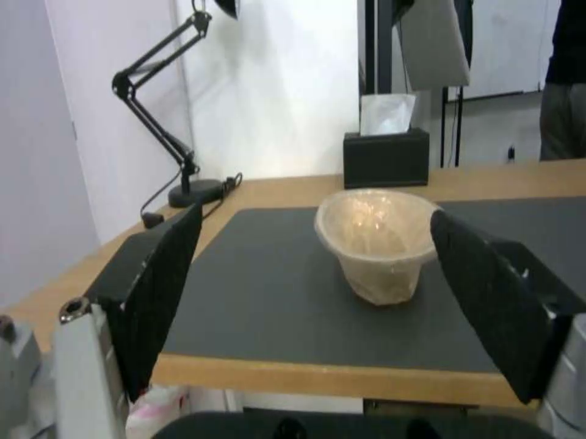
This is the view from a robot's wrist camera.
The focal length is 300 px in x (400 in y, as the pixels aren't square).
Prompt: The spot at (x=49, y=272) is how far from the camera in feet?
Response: around 2.8 ft

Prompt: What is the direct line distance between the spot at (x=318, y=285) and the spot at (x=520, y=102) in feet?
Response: around 9.7 ft

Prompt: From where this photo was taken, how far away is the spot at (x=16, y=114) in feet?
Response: around 2.6 ft

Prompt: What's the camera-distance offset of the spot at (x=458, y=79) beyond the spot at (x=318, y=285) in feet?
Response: around 4.3 ft

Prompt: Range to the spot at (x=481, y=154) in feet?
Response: around 8.7 ft

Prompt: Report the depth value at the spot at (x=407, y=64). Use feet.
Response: around 6.5 ft

